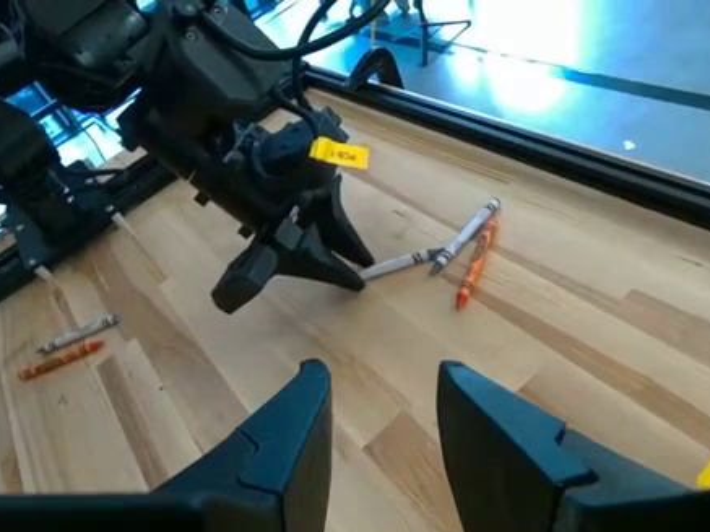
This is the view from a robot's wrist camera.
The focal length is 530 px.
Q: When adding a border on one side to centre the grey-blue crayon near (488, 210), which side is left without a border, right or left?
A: left
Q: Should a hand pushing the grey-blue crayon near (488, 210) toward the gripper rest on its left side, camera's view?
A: no
